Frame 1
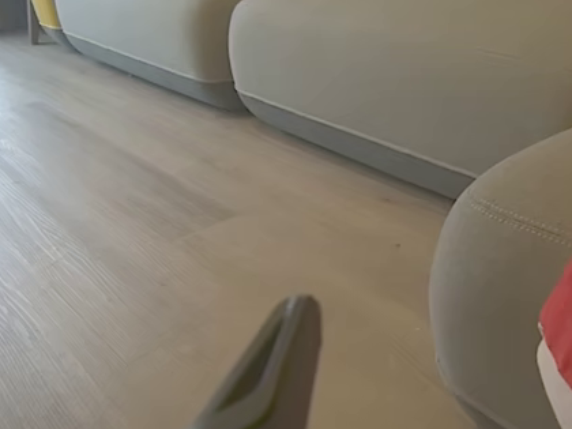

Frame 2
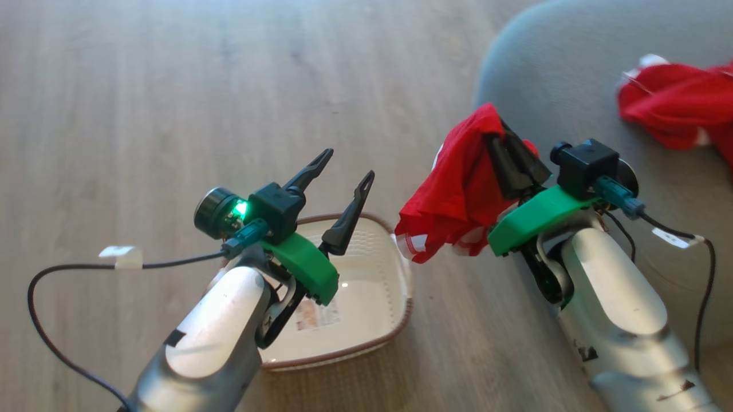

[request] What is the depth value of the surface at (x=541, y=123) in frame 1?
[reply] about 0.99 m
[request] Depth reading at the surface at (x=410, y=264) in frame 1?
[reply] about 1.15 m
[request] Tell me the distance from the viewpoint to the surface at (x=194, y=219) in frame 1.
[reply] about 1.45 m
